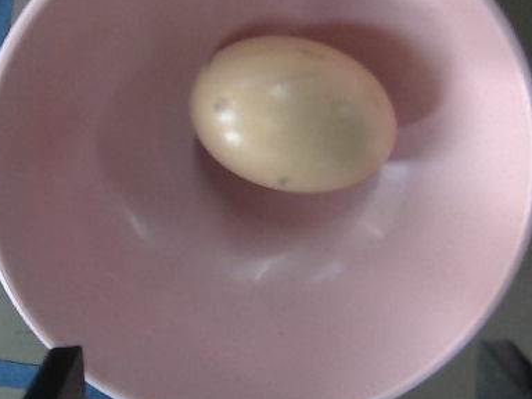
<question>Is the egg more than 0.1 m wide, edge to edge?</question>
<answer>No.</answer>
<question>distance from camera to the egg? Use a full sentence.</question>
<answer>Relative to the camera, the egg sits at a depth of 0.166 m.</answer>
